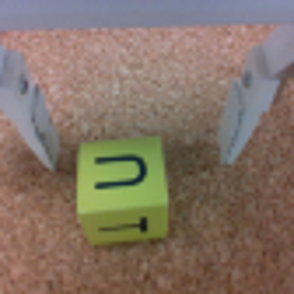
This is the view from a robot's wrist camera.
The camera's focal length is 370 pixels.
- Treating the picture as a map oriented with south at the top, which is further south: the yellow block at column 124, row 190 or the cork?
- the cork
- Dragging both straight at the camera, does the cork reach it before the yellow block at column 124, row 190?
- no
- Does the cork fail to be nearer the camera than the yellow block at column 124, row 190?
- yes
